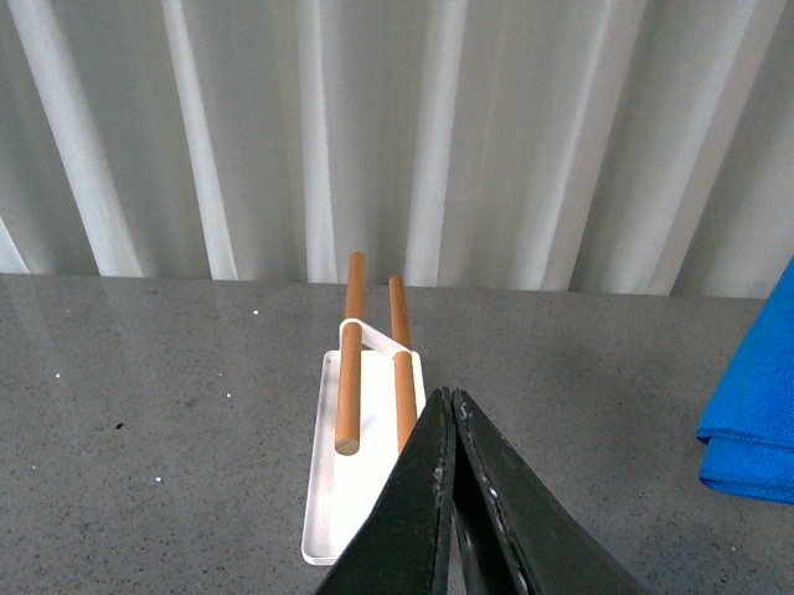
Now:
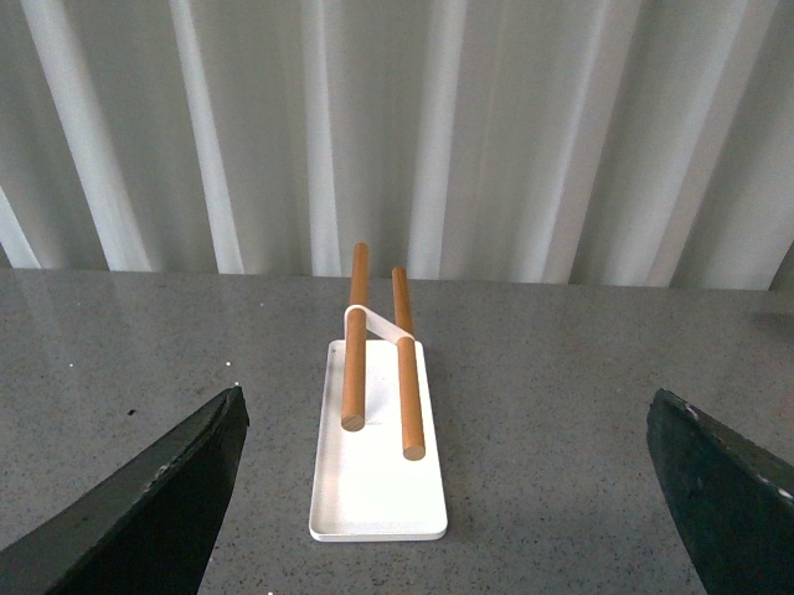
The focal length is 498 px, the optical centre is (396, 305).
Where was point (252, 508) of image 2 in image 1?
[242, 529]
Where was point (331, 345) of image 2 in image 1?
[326, 355]
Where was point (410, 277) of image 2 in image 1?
[407, 284]
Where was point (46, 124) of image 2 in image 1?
[34, 126]
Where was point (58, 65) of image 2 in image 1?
[46, 65]
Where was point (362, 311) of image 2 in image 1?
[358, 325]
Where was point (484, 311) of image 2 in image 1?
[482, 320]
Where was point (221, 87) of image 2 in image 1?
[214, 90]
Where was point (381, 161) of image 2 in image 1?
[378, 166]
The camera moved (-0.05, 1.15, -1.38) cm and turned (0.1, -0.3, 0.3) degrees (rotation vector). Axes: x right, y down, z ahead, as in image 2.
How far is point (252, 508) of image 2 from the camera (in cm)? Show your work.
Match in image 1: (242, 529)
Lens distortion: small
With the camera's turn undone = (242, 529) rotated by (-0.1, 0.3, -0.3) degrees = (246, 530)
Shift in y = 530 - 508 = 22 px
Pixels from centre = 530 - 305 = 225 px
Depth = (focal length * move down - pixels from centre * move ahead) / shift = (498 * 1.15 - 225 * (-1.38)) / 22 = (572.7 - (-310.5)) / 22 = 883.2 / 22 = 40.1 cm
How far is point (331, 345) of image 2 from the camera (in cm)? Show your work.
Match in image 1: (326, 355)
Lens distortion: small
With the camera's turn undone = (326, 355) rotated by (-0.1, 0.3, -0.3) degrees = (329, 356)
Shift in y = 356 - 345 = 11 px
Pixels from centre = 356 - 305 = 51 px
Depth = (focal length * move down - pixels from centre * move ahead) / shift = (498 * 1.15 - 51 * (-1.38)) / 11 = (572.7 - (-70.38)) / 11 = 643.08 / 11 = 58.5 cm
